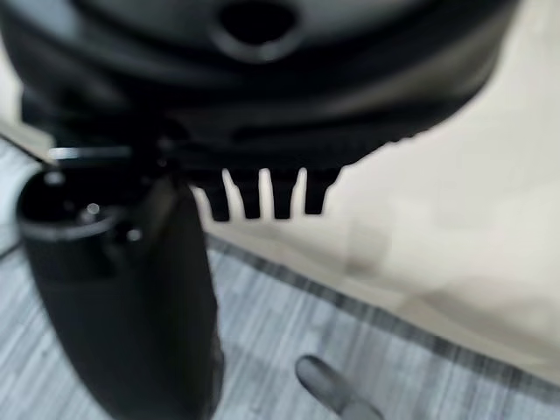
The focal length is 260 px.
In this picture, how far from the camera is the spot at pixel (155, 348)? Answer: approximately 0.071 m
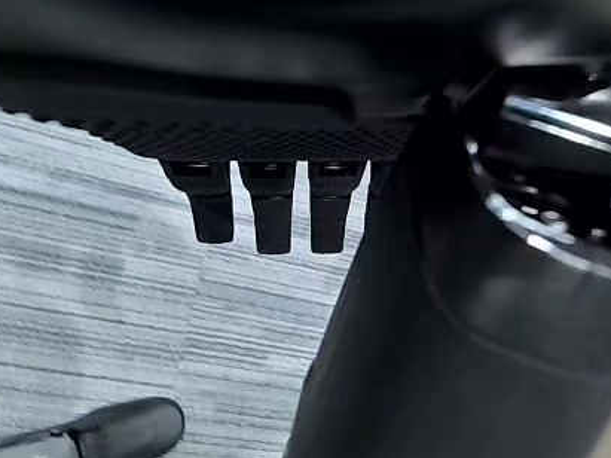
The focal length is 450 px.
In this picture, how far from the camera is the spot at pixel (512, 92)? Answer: approximately 0.059 m
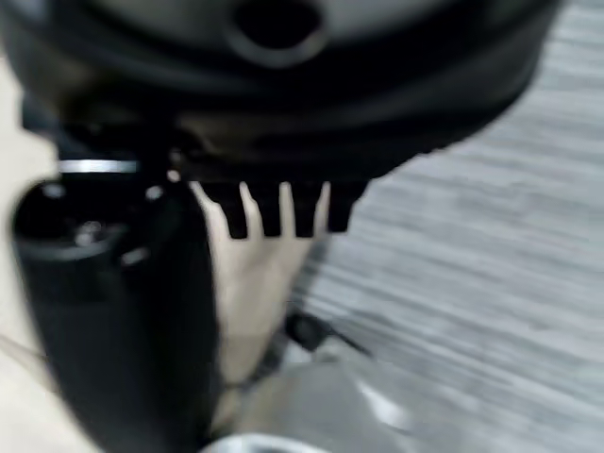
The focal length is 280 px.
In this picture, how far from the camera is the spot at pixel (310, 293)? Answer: approximately 0.657 m
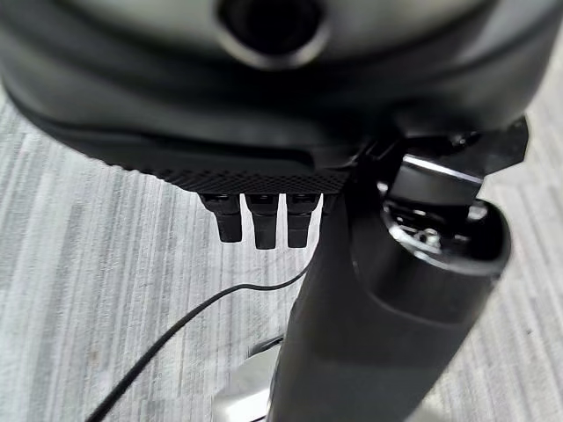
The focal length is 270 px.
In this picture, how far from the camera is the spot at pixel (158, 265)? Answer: approximately 0.660 m
